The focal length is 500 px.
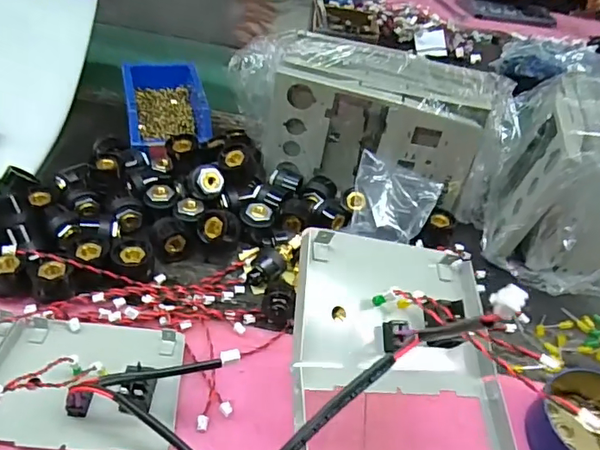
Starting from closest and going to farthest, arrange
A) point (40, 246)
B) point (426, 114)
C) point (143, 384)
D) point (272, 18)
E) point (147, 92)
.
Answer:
point (143, 384) < point (40, 246) < point (426, 114) < point (147, 92) < point (272, 18)

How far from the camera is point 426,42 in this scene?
3.546ft

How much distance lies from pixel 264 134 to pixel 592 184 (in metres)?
0.356

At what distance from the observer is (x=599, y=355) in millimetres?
494

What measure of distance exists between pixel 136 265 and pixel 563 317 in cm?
43.4

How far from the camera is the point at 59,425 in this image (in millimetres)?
364

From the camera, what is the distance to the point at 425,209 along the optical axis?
56.7 centimetres

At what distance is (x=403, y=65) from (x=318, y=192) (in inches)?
7.17

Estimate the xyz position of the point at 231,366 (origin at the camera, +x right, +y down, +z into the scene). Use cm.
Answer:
(-5.8, 12.0, 42.7)

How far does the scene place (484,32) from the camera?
1.207 metres

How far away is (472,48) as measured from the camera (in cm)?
110.6

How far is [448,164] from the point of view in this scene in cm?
56.8

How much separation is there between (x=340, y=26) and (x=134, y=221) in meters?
0.701

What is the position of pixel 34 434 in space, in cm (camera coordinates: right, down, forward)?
(-18.8, 14.8, 35.6)

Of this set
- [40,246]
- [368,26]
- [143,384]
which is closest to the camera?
[143,384]

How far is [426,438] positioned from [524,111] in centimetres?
50.7

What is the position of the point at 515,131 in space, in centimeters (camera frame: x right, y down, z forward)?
(23.5, -10.2, 54.8)

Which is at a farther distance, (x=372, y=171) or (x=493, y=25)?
(x=493, y=25)

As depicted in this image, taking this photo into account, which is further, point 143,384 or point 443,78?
point 443,78

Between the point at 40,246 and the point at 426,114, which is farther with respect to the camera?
the point at 426,114

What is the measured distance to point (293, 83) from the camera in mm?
549

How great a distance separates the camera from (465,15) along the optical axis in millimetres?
1296

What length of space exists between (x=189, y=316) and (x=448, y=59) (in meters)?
0.862
